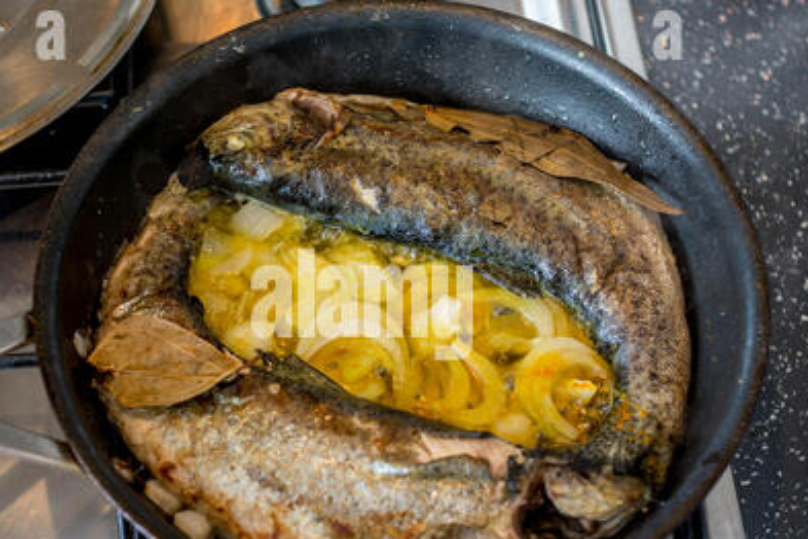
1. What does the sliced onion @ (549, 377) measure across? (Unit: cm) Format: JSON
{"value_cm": 3.8}
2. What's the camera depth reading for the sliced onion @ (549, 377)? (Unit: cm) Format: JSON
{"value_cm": 48.2}
